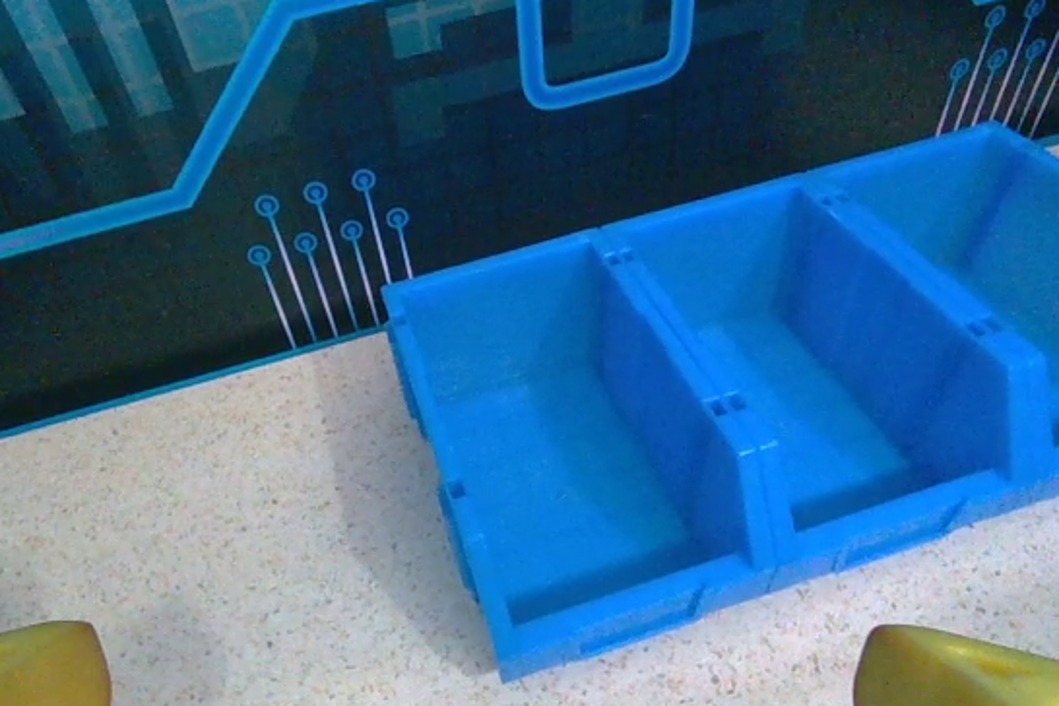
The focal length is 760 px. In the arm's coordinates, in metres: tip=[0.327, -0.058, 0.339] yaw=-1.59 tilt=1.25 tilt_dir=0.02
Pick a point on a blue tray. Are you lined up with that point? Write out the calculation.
Blue tray: at (687, 410)
Spot straight below the gripper: below the picture
Offset right in the picture ≈ 0.092 m
Offset up in the picture ≈ 0.244 m
Picture right, in the arm's axes = (cos(yaw), sin(yaw)) = (cos(-1.59), sin(-1.59)) = (-0.019, -1.000)
Picture up, in the arm's axes = (-sin(yaw), cos(yaw)) = (1.000, -0.019)
Move = offset right · picture right + offset up · picture up = 0.092 · (-0.019, -1.000) + 0.244 · (1.000, -0.019) = (0.242, -0.097) m
Goal = tip + move = (0.327, -0.058) + (0.242, -0.097) = (0.569, -0.155) m
Distance to move = √(0.242² + (-0.097)²) = 0.261 m
Lined up (within 0.02 m)? 0.261 ≥ 0.02, so no
